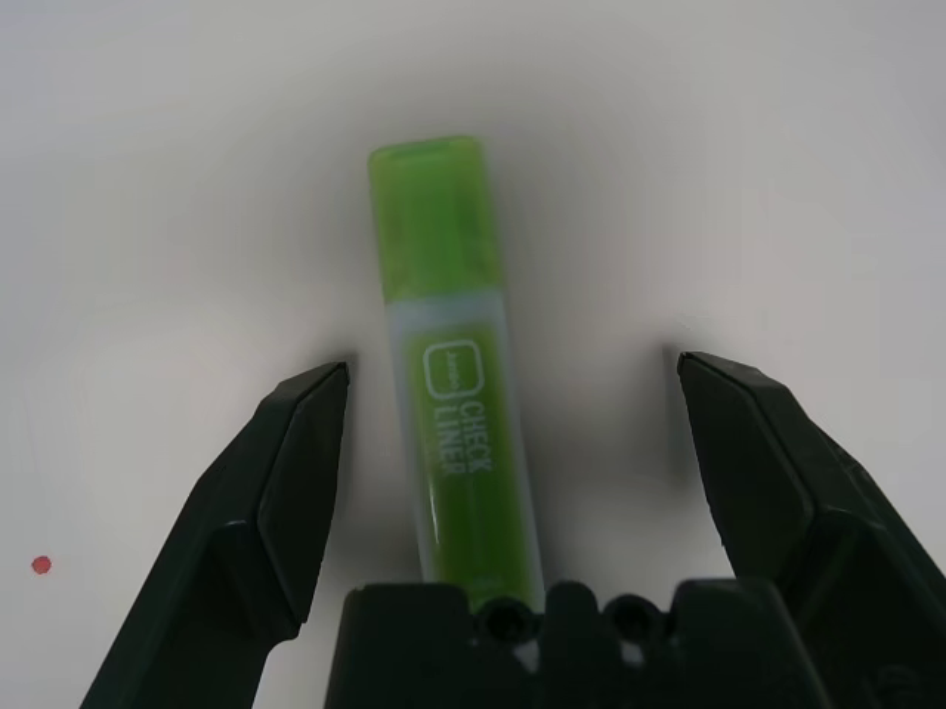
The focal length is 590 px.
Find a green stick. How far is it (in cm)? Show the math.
Position in the image: (448, 401)
Edges: (396, 385), (510, 371)
Span in the image = √((510 − 396)² + (385 − 371)²) = 115 px
Actual span ≈ 2.3 cm
Distance from the camera = focal length × actual span ÷ span in the image = 590 × 2.3 ÷ 115 = 11.8 cm
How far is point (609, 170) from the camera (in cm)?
12.4
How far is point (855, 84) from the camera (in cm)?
12.3
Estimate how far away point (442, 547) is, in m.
0.115
